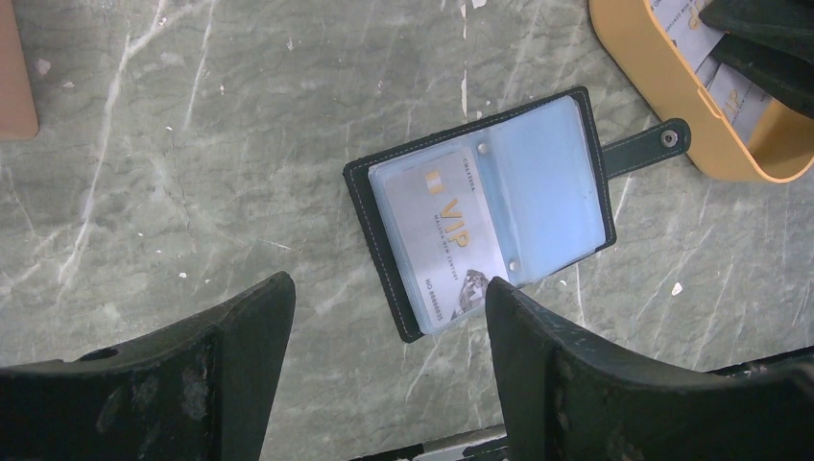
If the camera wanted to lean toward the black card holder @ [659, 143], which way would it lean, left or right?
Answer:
right
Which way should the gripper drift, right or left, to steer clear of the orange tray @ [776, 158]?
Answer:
left
